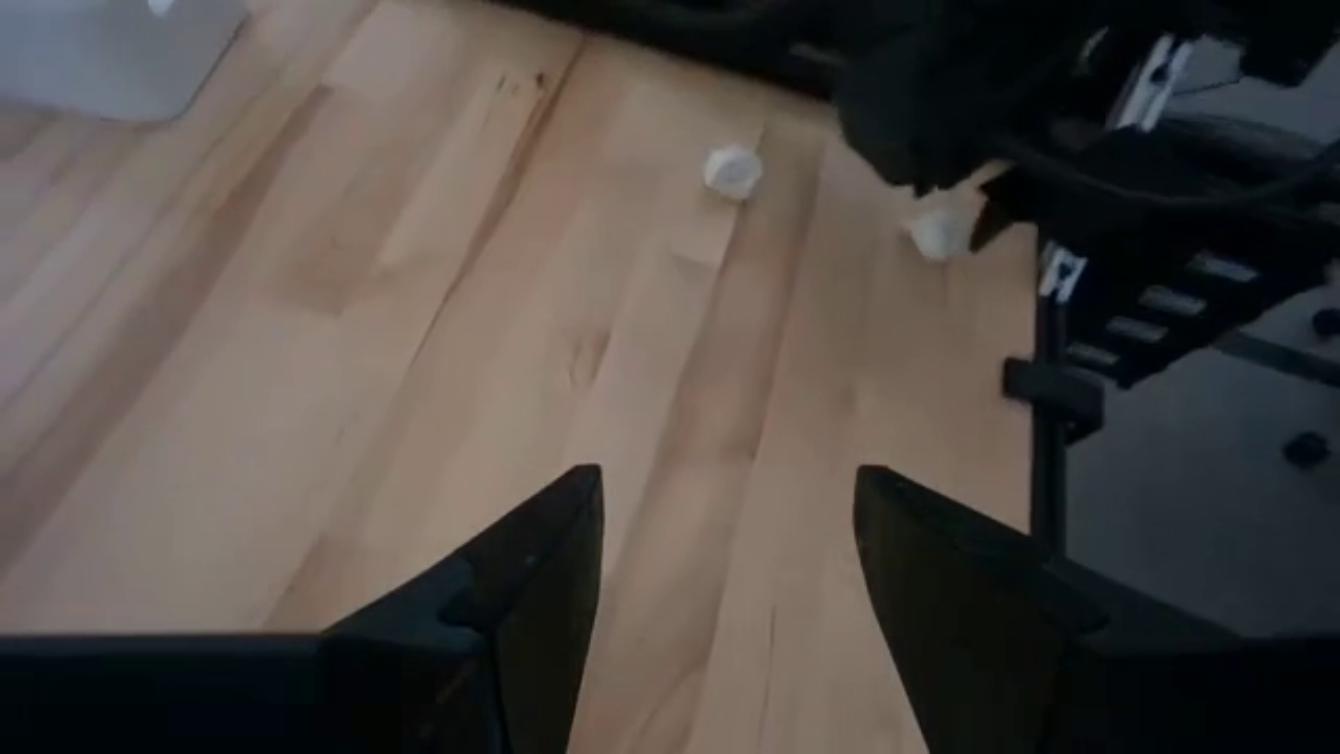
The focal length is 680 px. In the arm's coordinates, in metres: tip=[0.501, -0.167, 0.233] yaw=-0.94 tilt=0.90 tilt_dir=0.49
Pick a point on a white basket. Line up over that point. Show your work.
White basket: at (109, 59)
Spot straight below the gripper: (612, 681)
Gap right in the picture: about -0.280 m
Gap up in the picture: about 0.284 m
Picture right, in the arm's axes = (cos(yaw), sin(yaw)) = (cos(-0.94), sin(-0.94)) = (0.590, -0.808)
Picture up, in the arm's axes = (-sin(yaw), cos(yaw)) = (0.808, 0.590)
Move = gap right * picture right + gap up * picture up = -0.280 * (0.590, -0.808) + 0.284 * (0.808, 0.590) = (0.064, 0.394) m
Target = tip + move = (0.501, -0.167) + (0.064, 0.394) = (0.565, 0.227) m
Length of the move = sqrt(0.064^2 + 0.394^2) = 0.399 m
Lined up already (within 0.02 m)? 0.399 >= 0.02, so no
